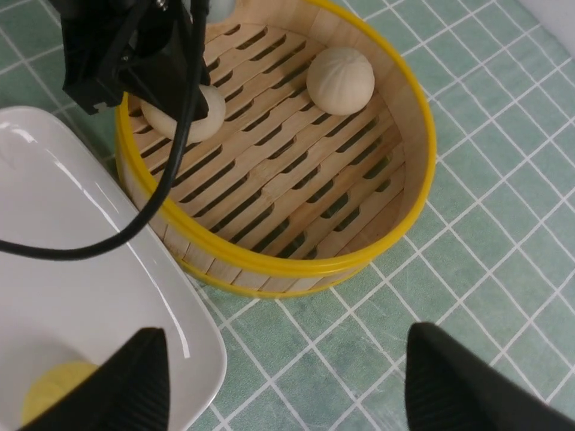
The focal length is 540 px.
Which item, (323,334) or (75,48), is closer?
(75,48)

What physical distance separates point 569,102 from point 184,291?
0.442 metres

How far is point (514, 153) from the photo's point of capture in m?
0.512

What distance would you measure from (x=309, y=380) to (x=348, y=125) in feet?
0.648

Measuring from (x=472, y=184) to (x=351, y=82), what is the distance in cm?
15.4

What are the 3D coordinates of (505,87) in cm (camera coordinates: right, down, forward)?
(21.2, -12.5, 54.4)

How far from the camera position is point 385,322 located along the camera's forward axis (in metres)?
0.404

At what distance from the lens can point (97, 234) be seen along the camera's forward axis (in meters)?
0.356

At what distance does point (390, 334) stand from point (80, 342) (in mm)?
216

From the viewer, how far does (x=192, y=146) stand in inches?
15.18

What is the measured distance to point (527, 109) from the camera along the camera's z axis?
540 millimetres

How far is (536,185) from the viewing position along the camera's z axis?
0.504 m

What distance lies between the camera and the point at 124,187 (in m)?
0.368

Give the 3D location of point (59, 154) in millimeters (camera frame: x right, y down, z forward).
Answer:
(-154, -41, 362)

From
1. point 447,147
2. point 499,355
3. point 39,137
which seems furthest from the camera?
point 447,147

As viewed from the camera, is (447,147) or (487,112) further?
(487,112)

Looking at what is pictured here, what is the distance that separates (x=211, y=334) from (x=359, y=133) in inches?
7.88

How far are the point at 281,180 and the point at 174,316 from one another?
12.4 cm

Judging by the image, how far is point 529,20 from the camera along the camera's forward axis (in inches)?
23.53

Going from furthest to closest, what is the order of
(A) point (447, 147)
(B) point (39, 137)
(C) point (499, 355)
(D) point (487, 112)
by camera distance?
(D) point (487, 112), (A) point (447, 147), (C) point (499, 355), (B) point (39, 137)

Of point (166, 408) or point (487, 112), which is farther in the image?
point (487, 112)

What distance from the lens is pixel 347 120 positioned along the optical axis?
438mm

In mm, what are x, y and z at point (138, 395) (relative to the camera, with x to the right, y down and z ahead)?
(-26, 31, 93)
